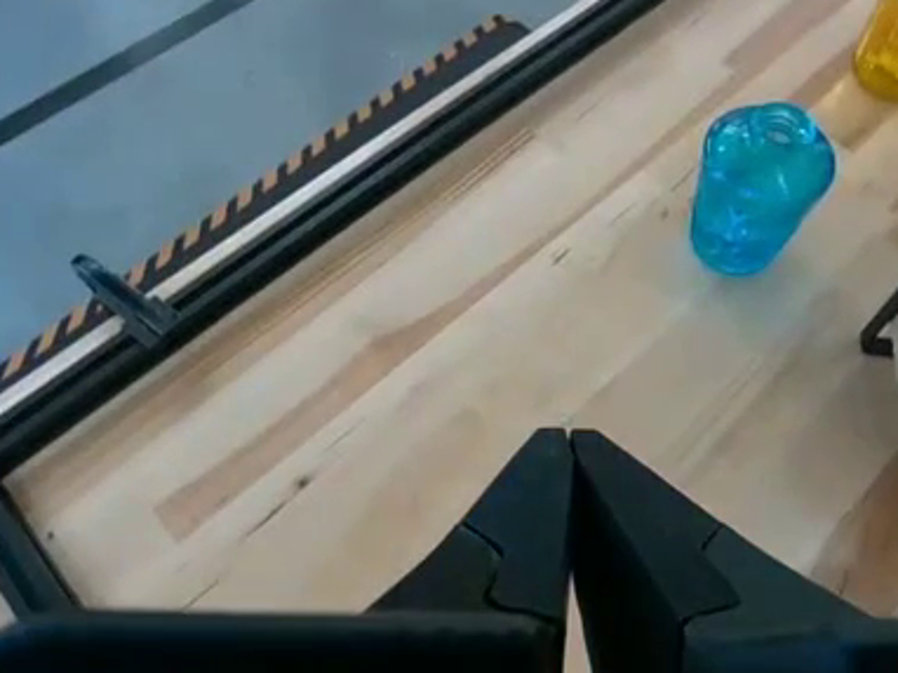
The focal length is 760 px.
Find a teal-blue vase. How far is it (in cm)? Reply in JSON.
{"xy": [769, 156], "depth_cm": 38.8}
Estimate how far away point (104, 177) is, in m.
1.60
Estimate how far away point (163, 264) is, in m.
1.50
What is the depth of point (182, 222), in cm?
155.0
